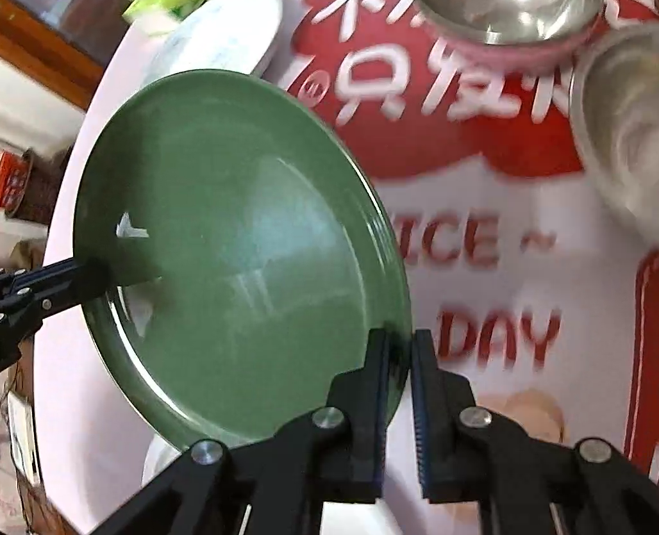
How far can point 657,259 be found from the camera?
16.7 cm

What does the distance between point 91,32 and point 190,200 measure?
3.469ft

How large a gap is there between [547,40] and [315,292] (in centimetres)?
17.4

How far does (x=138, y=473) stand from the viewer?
30.4 cm

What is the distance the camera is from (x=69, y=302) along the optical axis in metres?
0.16

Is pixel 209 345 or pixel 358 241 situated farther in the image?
pixel 209 345

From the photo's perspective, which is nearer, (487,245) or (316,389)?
(316,389)

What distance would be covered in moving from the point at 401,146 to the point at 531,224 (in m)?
0.10

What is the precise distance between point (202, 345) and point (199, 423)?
40 mm

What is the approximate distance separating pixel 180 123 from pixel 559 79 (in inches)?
9.25

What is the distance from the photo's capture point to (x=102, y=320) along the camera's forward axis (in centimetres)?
18.9

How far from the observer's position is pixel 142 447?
305 mm

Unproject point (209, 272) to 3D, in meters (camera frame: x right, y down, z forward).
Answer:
(-0.053, 0.003, 0.167)

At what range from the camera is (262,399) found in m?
0.16

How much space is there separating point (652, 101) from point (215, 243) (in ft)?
0.86

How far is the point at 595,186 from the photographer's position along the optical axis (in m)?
0.19

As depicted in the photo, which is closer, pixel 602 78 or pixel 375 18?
pixel 602 78

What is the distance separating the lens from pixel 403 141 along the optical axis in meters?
0.25

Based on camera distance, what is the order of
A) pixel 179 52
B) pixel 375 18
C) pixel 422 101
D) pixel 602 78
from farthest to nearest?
pixel 179 52, pixel 375 18, pixel 422 101, pixel 602 78

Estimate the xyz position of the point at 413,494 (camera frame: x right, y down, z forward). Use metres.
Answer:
(0.045, 0.139, 0.206)

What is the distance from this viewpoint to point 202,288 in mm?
170

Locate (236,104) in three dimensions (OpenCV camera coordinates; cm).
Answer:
(-3.7, -6.0, 13.6)

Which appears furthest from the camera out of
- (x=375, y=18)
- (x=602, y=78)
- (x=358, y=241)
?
(x=375, y=18)
